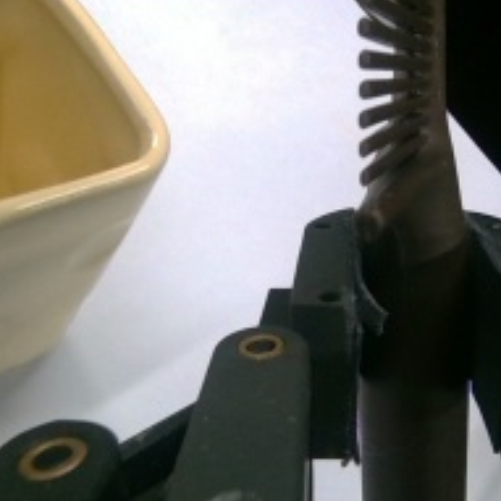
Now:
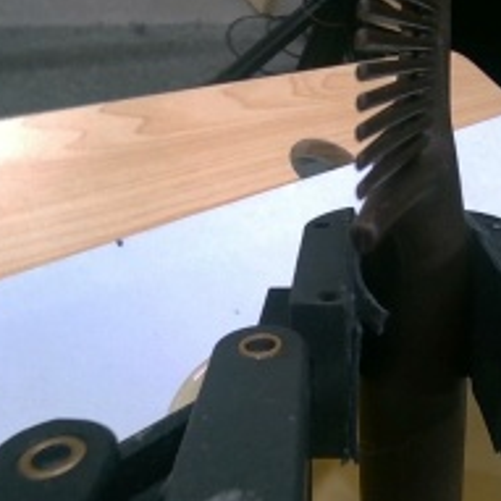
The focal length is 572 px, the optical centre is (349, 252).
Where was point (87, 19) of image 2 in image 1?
out of view
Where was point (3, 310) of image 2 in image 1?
out of view
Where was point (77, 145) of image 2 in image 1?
out of view
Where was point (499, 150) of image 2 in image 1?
[276, 12]
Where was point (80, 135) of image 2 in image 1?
out of view
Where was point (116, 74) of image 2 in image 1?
out of view
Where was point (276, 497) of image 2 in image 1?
on the gripper
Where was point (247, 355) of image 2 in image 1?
on the gripper
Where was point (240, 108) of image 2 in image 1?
out of view
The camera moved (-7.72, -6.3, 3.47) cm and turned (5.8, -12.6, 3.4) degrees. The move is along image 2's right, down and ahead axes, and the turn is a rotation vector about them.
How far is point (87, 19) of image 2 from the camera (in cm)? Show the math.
Same point in image 1: out of view, so can't triangulate
Estimated depth ≈ 140.6 cm
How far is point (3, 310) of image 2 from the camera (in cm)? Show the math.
Same point in image 1: out of view, so can't triangulate
Estimated depth ≈ 20.1 cm
